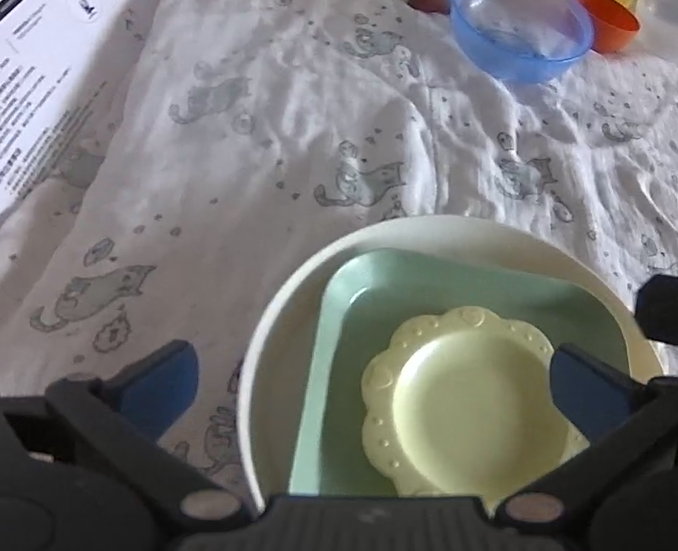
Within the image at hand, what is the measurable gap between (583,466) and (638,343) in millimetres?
194

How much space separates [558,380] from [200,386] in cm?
14.3

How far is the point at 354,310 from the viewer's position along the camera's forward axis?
0.237m

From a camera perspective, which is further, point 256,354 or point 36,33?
point 36,33

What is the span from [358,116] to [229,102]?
0.076 meters

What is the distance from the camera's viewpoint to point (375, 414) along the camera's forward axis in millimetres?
206

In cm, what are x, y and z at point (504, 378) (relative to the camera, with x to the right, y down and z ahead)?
(7.0, 4.5, 22.6)

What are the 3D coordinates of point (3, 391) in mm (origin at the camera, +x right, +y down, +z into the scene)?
(-143, 53, 200)

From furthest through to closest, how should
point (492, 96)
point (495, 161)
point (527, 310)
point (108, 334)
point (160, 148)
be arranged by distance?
point (492, 96) → point (495, 161) → point (160, 148) → point (527, 310) → point (108, 334)

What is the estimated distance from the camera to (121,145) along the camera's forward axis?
278 millimetres

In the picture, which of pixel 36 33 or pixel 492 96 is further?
pixel 492 96

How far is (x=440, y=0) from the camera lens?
0.375 metres

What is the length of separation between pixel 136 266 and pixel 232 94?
12.3cm

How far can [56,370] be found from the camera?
21.0 centimetres

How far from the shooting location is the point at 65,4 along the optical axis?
0.978 feet

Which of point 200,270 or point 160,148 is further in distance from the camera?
point 160,148

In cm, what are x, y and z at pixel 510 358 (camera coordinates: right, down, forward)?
(7.4, 3.7, 23.0)

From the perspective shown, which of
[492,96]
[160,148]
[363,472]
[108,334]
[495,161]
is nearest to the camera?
[363,472]

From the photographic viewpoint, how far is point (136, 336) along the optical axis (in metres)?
0.225

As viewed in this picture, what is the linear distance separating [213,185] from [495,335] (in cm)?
15.5

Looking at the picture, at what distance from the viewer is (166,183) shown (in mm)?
268

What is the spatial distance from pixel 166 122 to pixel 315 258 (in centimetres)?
12.8

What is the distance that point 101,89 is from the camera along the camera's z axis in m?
0.324
